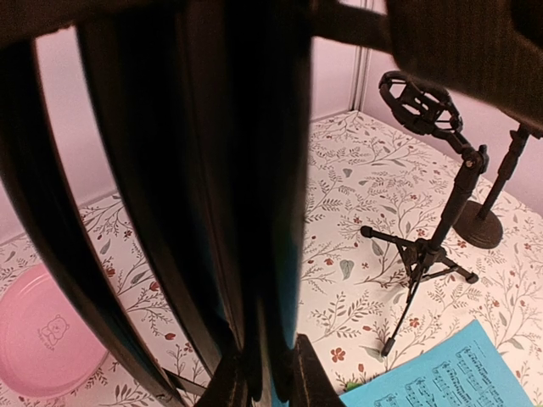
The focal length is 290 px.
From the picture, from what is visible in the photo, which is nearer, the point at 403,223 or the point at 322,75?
the point at 403,223

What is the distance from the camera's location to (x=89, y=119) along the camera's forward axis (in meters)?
0.41

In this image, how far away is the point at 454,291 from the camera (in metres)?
0.32

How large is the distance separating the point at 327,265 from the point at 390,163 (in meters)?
0.31

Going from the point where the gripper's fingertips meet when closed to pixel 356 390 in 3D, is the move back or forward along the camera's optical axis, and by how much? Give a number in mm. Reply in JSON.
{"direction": "forward", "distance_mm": 145}

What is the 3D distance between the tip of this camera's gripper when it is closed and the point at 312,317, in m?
0.24

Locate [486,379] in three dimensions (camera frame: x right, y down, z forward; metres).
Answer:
(0.252, 0.208, 0.223)

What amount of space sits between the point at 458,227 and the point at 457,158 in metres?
0.29

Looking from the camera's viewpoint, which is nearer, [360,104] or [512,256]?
[512,256]

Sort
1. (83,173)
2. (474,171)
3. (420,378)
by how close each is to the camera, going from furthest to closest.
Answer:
(83,173)
(420,378)
(474,171)

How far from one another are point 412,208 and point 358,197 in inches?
3.89

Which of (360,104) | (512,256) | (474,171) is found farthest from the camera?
(360,104)

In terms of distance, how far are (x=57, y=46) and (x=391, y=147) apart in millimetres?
684

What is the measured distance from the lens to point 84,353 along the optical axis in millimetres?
252

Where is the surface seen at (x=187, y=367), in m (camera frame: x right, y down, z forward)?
(-0.085, 0.175, 0.259)

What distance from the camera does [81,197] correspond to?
18.19 inches

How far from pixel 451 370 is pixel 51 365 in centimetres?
45.7

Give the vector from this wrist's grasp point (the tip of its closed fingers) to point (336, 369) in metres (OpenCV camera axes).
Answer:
(0.070, 0.124, 0.166)

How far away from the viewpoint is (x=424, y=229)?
0.42 m

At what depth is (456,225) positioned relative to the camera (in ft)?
1.36

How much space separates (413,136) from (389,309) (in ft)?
1.74

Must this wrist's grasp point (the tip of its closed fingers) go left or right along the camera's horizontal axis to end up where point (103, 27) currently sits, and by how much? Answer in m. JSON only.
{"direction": "left", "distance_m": 0.027}

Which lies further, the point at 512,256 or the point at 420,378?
the point at 512,256

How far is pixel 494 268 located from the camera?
0.35 metres

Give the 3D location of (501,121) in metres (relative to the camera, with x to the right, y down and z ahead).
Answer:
(0.527, -0.177, 0.492)

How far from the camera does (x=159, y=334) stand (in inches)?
11.25

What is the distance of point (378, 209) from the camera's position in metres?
0.45
